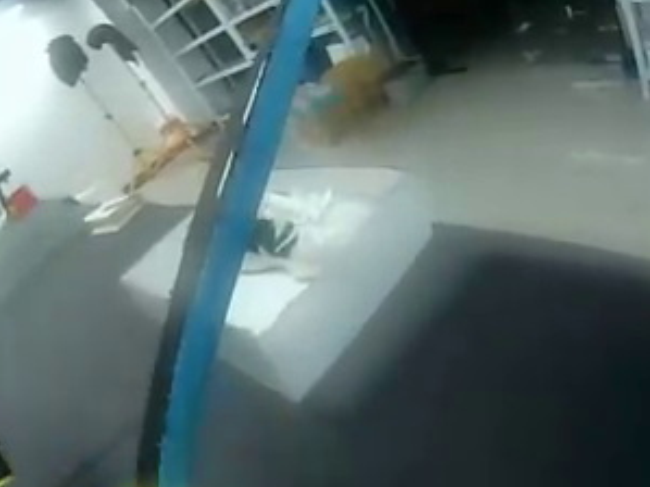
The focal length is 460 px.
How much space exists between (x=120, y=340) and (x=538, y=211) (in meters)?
1.69

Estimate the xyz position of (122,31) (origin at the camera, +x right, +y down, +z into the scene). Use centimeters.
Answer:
(-197.6, -241.8, 432.0)

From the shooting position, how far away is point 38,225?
88.17 inches

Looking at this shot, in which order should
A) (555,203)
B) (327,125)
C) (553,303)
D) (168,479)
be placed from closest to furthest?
(168,479)
(553,303)
(555,203)
(327,125)

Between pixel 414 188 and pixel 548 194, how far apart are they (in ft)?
5.15

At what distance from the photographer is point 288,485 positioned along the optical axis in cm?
37.8

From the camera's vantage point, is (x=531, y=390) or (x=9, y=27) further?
(x=9, y=27)

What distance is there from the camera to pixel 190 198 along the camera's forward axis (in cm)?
374.9

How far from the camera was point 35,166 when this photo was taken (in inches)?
148.18

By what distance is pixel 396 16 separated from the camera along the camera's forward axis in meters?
3.48

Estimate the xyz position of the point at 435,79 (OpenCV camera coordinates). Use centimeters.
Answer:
(96.6, -132.1, 350.4)

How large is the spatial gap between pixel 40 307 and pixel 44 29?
4096 mm

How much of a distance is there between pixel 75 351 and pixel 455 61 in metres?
3.73

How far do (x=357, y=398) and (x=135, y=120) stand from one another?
4.73m

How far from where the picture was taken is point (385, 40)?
3.44m

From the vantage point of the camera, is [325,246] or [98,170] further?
[98,170]

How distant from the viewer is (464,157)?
2.37 m

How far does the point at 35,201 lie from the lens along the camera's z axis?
3385 mm

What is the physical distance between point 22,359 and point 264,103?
1.07 m

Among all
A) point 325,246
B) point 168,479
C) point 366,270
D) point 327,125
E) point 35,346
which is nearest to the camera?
point 168,479

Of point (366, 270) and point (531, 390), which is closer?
point (531, 390)

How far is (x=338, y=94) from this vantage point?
315.9cm

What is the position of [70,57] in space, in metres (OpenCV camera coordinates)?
(-2.342, -1.992, 3.847)
